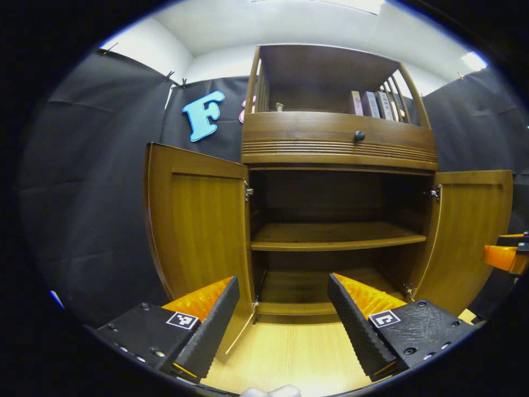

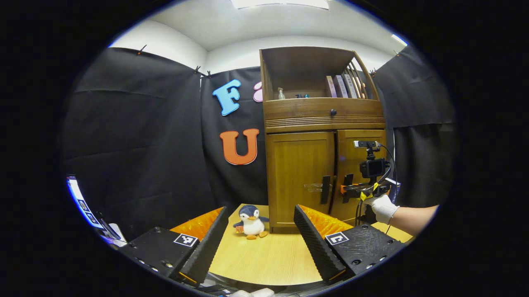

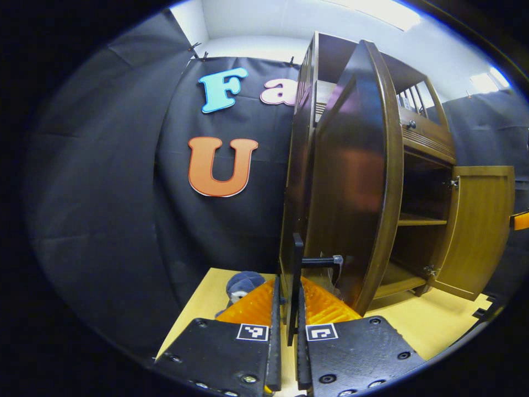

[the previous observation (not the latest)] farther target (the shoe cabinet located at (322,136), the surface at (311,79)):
surface at (311,79)
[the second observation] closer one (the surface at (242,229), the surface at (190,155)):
surface at (242,229)
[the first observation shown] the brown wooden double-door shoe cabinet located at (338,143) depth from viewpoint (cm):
36.6
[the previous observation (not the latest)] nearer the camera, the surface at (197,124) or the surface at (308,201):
surface at (308,201)
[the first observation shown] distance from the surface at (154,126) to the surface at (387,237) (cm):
117.9
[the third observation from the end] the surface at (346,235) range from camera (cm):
48.1
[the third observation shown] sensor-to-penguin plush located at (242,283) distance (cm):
32.1
